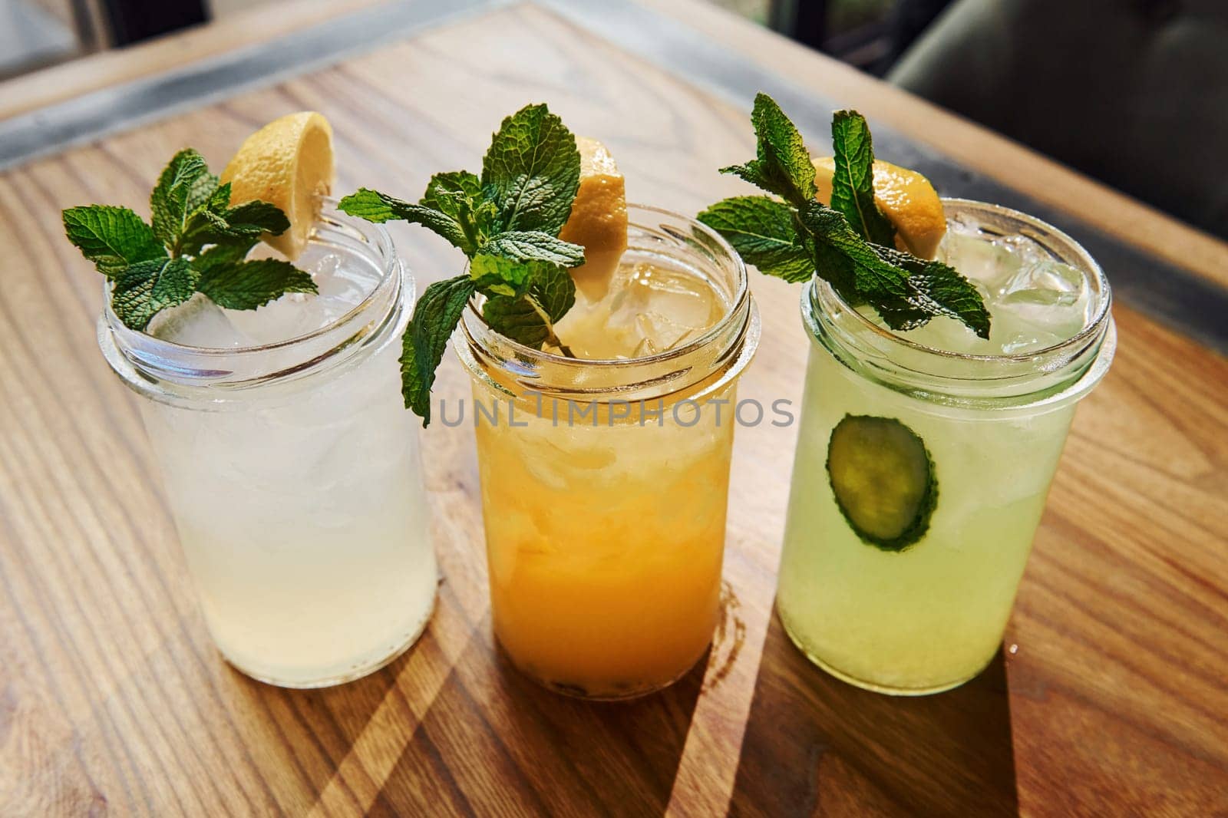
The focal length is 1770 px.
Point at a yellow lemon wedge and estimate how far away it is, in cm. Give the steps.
Position in the image: (597, 219)
Opposite edges: (595, 300), (599, 141)
Size in pixels = √((599 − 595)² + (300 − 141)²) = 159 px
True size ≈ 4.2 cm
Distance = focal length × true size / size in pixels = 1770 × 4.2 / 159 = 46.8 cm
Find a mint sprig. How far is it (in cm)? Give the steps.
Position in the image: (493, 242)
Opposite edges: (417, 414), (552, 114)
Size in pixels = √((552 − 417)² + (414 − 114)²) = 329 px
True size ≈ 8.6 cm
Distance = focal length × true size / size in pixels = 1770 × 8.6 / 329 = 46.3 cm
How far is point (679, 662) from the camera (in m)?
0.529
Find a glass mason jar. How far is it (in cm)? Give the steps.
Position in the image: (972, 472)
Opposite edges: (853, 682), (1031, 218)
Size in pixels = √((1031 − 853)² + (682 − 218)²) = 497 px
True size ≈ 13.9 cm
Distance = focal length × true size / size in pixels = 1770 × 13.9 / 497 = 49.5 cm
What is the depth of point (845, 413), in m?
0.489
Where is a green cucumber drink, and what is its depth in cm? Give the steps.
Position in the image: (915, 398)
Opposite edges: (856, 113), (935, 688)
Size in pixels = √((935 − 856)² + (688 − 113)²) = 580 px
True size ≈ 16.0 cm
Distance = focal length × true size / size in pixels = 1770 × 16.0 / 580 = 48.8 cm
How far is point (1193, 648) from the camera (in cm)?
54.2
